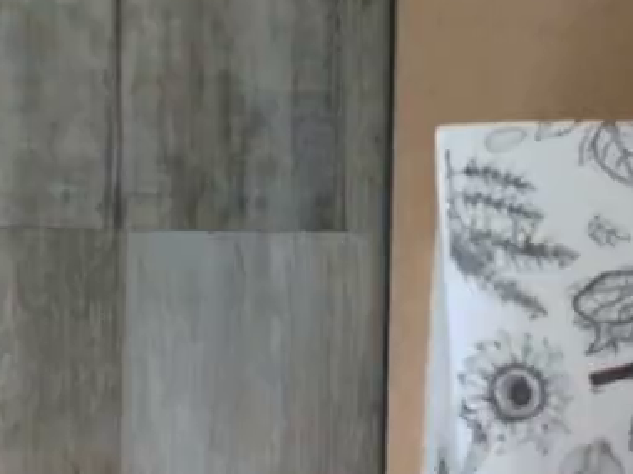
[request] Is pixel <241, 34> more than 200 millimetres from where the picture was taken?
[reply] yes
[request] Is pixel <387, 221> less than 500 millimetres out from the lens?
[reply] yes
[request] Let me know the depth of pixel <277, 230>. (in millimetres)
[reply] 387 millimetres
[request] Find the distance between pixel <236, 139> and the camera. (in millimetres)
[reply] 391 millimetres
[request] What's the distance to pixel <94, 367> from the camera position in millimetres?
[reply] 385 millimetres
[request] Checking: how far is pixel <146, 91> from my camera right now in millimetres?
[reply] 395 millimetres
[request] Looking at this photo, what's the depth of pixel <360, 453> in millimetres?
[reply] 378 millimetres
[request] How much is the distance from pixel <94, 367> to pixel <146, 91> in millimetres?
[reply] 106 millimetres
